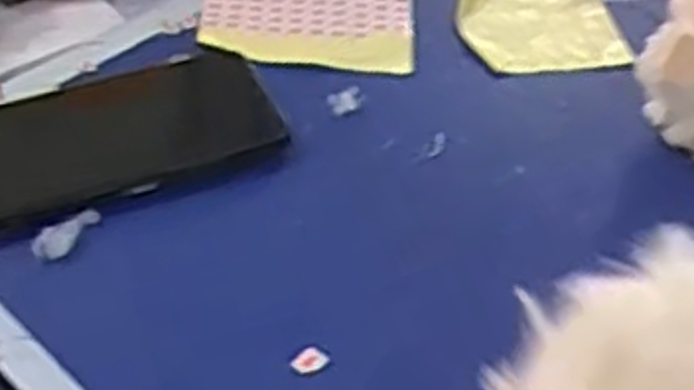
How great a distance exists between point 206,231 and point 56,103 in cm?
10.7

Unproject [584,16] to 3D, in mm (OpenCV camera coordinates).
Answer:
(138, -104, 699)

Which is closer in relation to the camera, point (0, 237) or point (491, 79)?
point (0, 237)

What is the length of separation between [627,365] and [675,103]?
1.394 feet

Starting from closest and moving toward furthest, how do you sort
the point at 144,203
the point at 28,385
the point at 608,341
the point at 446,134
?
the point at 608,341 < the point at 28,385 < the point at 144,203 < the point at 446,134

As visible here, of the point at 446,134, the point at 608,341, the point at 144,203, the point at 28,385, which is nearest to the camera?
the point at 608,341

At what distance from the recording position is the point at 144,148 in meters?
0.580

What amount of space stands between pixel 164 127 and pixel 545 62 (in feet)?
0.722

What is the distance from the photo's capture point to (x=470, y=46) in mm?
674

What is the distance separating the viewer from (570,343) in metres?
0.211

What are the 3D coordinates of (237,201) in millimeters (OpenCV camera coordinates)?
(-53, 3, 580)

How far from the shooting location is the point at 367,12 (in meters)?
0.719

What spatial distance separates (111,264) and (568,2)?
32.4cm

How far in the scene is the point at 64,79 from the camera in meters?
0.624

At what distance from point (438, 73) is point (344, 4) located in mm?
93

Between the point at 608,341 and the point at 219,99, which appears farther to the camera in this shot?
the point at 219,99

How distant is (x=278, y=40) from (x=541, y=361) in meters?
0.466

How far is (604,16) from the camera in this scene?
69.7 centimetres

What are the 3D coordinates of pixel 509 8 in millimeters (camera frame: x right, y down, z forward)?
(96, -110, 706)

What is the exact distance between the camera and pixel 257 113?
606 mm

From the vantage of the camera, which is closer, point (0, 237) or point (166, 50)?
point (0, 237)

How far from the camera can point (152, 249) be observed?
56.1cm

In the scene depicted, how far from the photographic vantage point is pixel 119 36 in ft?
2.180
